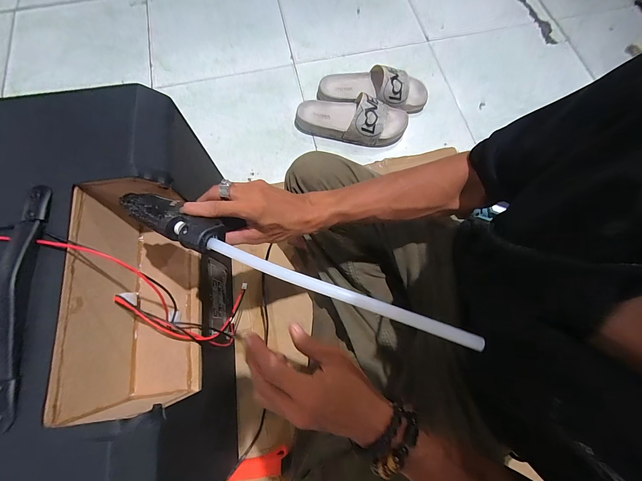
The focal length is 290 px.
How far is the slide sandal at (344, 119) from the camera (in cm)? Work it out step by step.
Edge pixels: (298, 106), (406, 129)
Actual size ≈ 27.9 cm
Size in pixels = √((406 - 298)² + (129 - 106)²) = 110 px
Distance = focal length · actual size / size in pixels = 290 · 27.9 / 110 = 73.6 cm
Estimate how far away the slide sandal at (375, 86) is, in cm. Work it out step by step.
Edge pixels: (321, 79), (428, 96)
Actual size ≈ 28.5 cm
Size in pixels = √((428 - 321)² + (96 - 79)²) = 108 px
Distance = focal length · actual size / size in pixels = 290 · 28.5 / 108 = 76.5 cm
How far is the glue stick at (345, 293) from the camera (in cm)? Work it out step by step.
Edge pixels: (206, 243), (483, 346)
Actual size ≈ 27.6 cm
Size in pixels = √((483 - 206)² + (346 - 243)²) = 296 px
Distance = focal length · actual size / size in pixels = 290 · 27.6 / 296 = 27.0 cm
